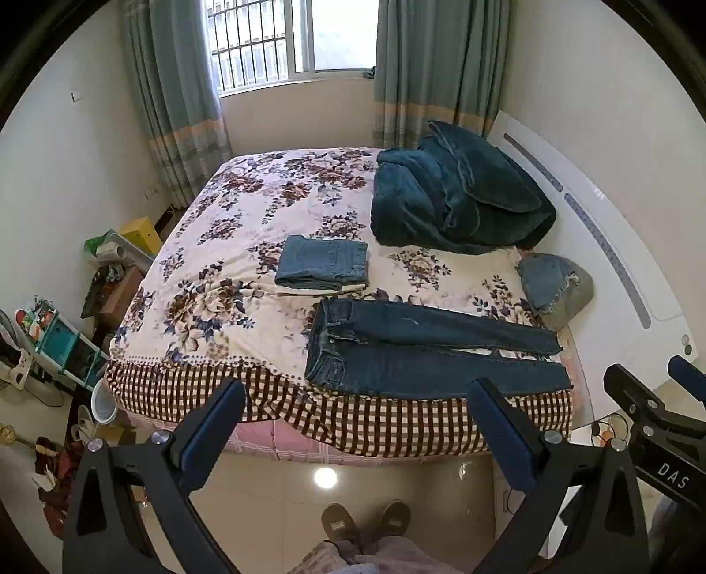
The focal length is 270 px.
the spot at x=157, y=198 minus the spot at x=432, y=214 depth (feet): 2.7
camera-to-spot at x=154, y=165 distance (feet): 5.5
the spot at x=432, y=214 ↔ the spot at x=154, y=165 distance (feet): 7.6
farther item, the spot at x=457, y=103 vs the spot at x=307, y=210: spot at x=457, y=103
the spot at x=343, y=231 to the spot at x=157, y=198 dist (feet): 6.4
